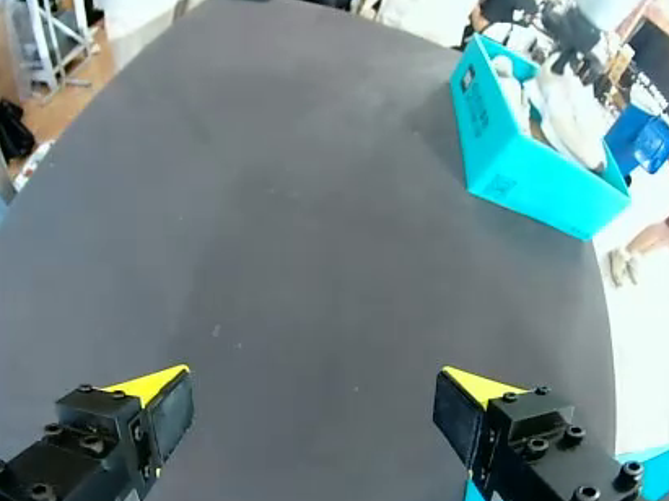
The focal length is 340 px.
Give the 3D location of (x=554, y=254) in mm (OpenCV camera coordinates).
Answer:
(380, 7, 505)

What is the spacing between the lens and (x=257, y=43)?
0.596 metres

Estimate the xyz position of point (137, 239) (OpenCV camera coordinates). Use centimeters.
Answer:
(-22.3, -1.2, 34.4)

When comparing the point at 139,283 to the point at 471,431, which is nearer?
the point at 471,431

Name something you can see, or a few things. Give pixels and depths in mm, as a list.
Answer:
- shoebox [529, 166]: 436 mm

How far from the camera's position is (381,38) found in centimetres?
73.5

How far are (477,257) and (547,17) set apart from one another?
1.631 ft

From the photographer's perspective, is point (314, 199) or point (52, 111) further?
point (52, 111)

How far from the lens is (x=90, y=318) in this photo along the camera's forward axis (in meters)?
0.288

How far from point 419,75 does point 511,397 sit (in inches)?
29.39

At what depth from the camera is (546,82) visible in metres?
0.530

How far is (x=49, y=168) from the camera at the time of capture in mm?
352

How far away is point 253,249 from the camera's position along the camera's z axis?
0.376 metres

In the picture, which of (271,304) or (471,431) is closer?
(471,431)

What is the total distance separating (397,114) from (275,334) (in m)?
0.436

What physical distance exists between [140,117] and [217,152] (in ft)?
0.494

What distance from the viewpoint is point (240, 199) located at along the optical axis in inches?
15.88

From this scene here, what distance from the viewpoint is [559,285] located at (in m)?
0.474
